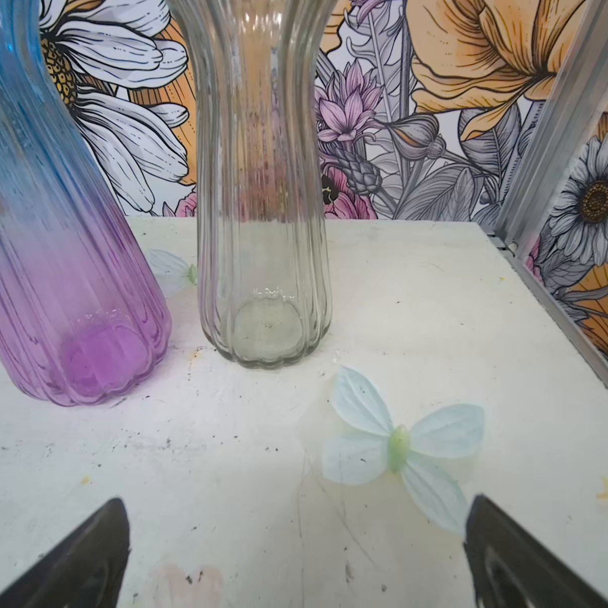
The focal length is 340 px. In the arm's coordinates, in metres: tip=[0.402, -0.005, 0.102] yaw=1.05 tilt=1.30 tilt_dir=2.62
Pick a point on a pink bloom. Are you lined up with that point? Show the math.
Pink bloom: pixel (345, 205)
Spot straight below the gripper: (291, 602)
Offset right in the image: about 0.069 m
Offset up in the image: about 0.390 m
Image right, in the arm's axes = (cos(yaw), sin(yaw)) = (cos(1.05), sin(1.05)) = (0.498, 0.867)
Image up, in the arm's axes = (-sin(yaw), cos(yaw)) = (-0.867, 0.498)
Move = offset right * image right + offset up * image up = 0.069 * (0.498, 0.867) + 0.390 * (-0.867, 0.498) = (-0.304, 0.254) m
Target = tip + move = (0.402, -0.005) + (-0.304, 0.254) = (0.098, 0.249) m
Distance to move = sqrt((-0.304)^2 + 0.254^2) = 0.396 m
Lined up (within 0.02 m)? 0.396 >= 0.02, so no
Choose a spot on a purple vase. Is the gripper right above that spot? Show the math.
Purple vase: pixel (58, 279)
Spot straight below the gripper: (291, 602)
Offset right in the image: about -0.125 m
Offset up in the image: about 0.114 m
Image right, in the arm's axes = (cos(yaw), sin(yaw)) = (cos(1.05), sin(1.05)) = (0.498, 0.867)
Image up, in the arm's axes = (-sin(yaw), cos(yaw)) = (-0.867, 0.498)
Move = offset right * image right + offset up * image up = -0.125 * (0.498, 0.867) + 0.114 * (-0.867, 0.498) = (-0.161, -0.052) m
Target = tip + move = (0.402, -0.005) + (-0.161, -0.052) = (0.241, -0.057) m
Distance to move = sqrt((-0.161)^2 + (-0.052)^2) = 0.169 m
Lined up (within 0.02 m)? 0.169 >= 0.02, so no
